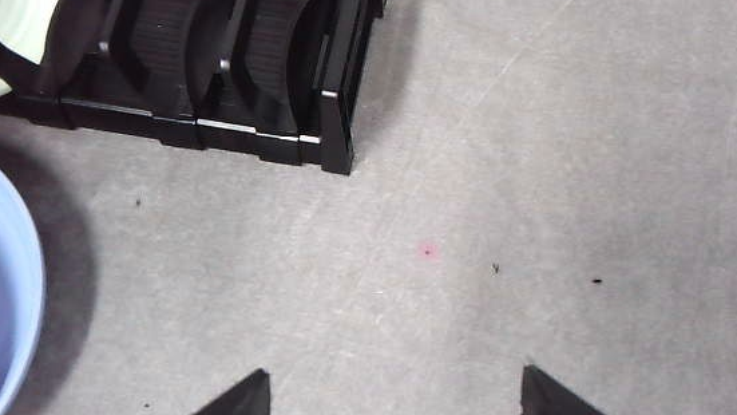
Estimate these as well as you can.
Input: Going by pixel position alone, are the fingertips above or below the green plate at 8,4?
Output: Below
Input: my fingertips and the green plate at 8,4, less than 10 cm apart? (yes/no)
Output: No
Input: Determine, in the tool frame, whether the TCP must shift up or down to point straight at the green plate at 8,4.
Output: Up
